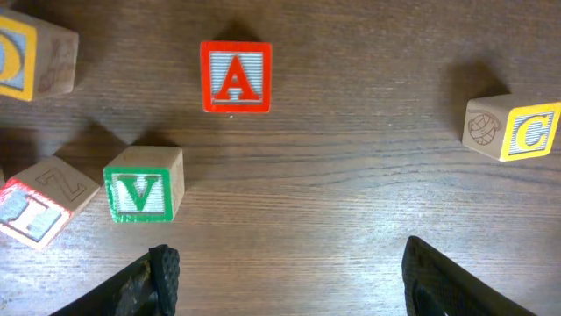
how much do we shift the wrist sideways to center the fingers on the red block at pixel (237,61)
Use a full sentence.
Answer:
In the left-right direction, the red block at pixel (237,61) is displaced from the claw by 18 mm to the left.
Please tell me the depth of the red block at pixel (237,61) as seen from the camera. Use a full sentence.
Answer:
Looking through the camera, the red block at pixel (237,61) is about 121 mm away.
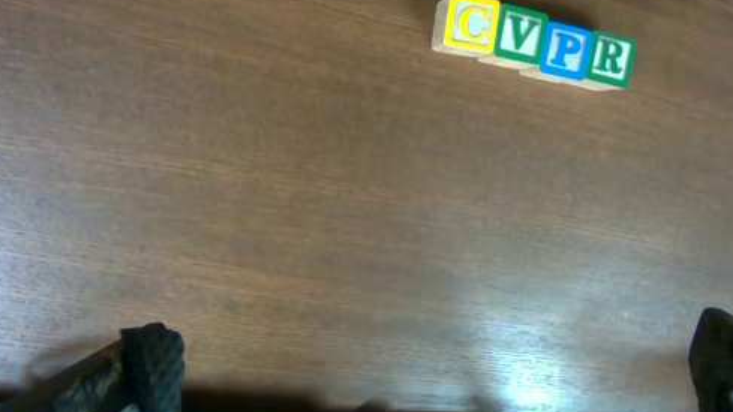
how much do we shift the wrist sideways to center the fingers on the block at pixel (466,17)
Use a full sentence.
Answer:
In the left-right direction, the block at pixel (466,17) is displaced from the claw by 25 mm to the right.
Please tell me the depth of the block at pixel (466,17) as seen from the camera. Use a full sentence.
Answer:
Looking through the camera, the block at pixel (466,17) is about 273 mm away.
